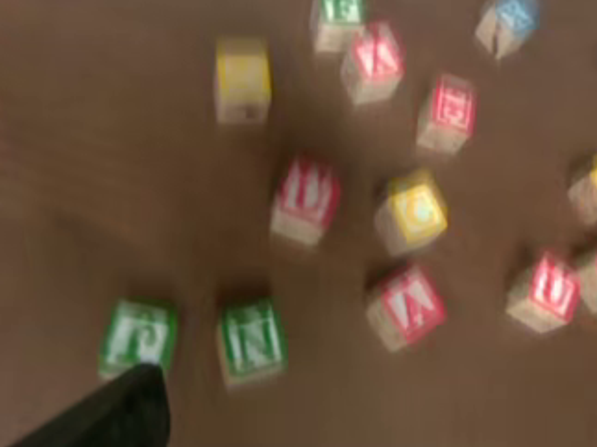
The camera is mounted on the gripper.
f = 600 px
Hey, how wide's the yellow-topped cube at <243, 65>? [cm]

3.1

Say which is nearer to the lens: the green-faced cube at <141, 333> or the yellow-topped cube at <243, 65>.

green-faced cube

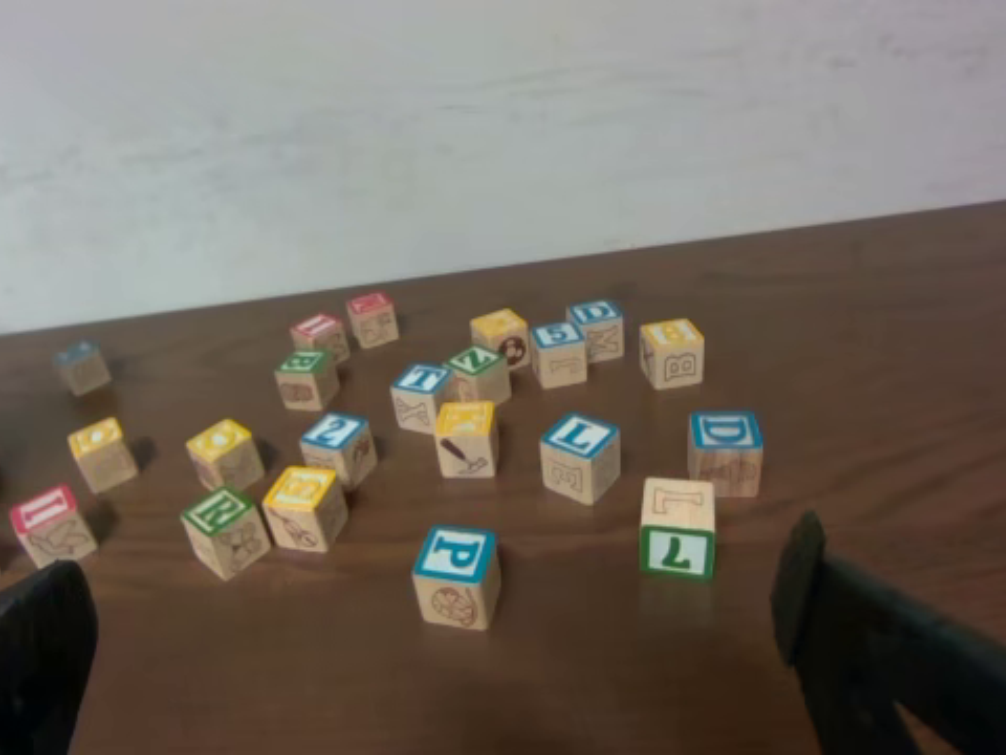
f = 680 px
Hey, how wide's the green-faced cube at <223, 523>? [cm]

3.8

Say which is nearer to the lens: the green block at <675, 548> or the yellow-topped cube at <466, 422>.

green block

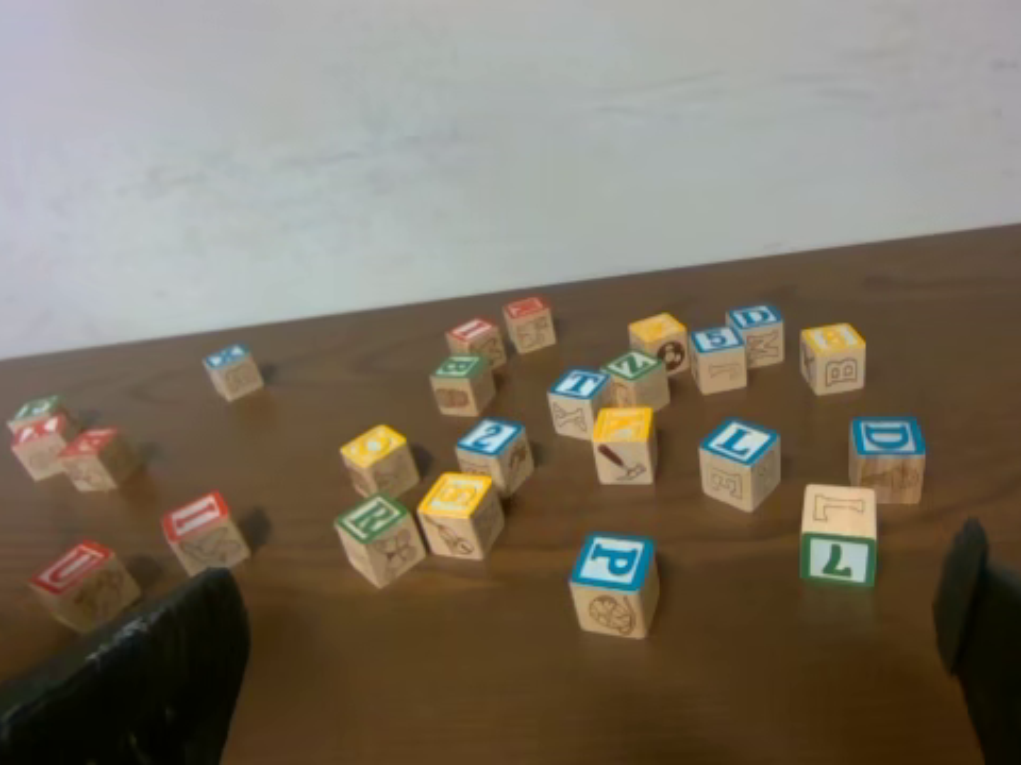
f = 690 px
Say which is nearer to the lens: the green block at <837, 555> or the yellow-topped cube at <624, 432>.

green block

